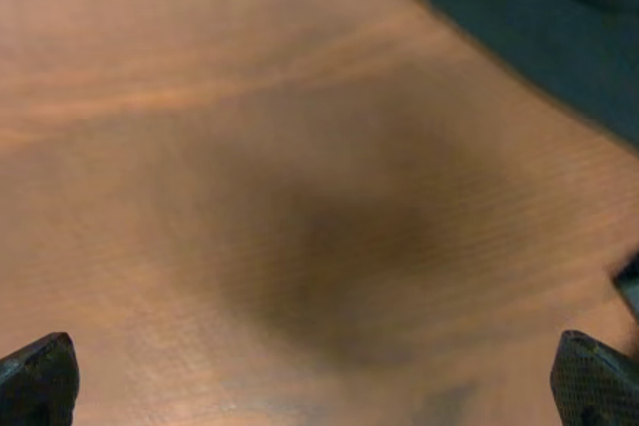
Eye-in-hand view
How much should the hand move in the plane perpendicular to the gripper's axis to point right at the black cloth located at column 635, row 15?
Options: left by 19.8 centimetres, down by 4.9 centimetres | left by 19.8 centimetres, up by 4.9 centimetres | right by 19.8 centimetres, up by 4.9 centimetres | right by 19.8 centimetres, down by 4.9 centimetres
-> right by 19.8 centimetres, up by 4.9 centimetres
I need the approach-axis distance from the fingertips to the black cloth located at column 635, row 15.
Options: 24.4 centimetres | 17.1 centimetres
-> 24.4 centimetres
